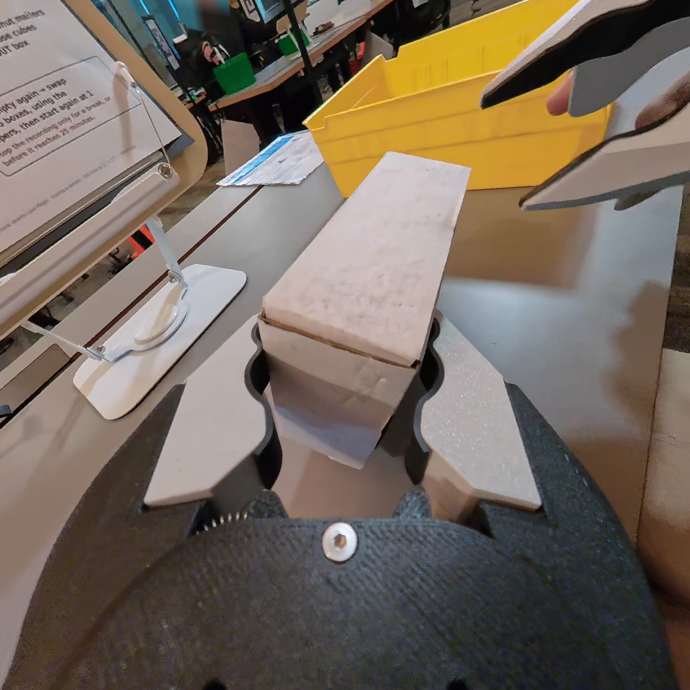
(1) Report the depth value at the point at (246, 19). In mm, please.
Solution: approximately 2402mm
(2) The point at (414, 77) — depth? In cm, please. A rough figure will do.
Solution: approximately 42cm
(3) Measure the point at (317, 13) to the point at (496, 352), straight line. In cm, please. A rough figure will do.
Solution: approximately 667cm
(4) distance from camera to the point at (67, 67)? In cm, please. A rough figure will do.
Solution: approximately 23cm
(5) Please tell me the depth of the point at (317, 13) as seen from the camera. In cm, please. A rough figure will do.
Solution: approximately 445cm
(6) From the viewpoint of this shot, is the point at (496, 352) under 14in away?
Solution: yes
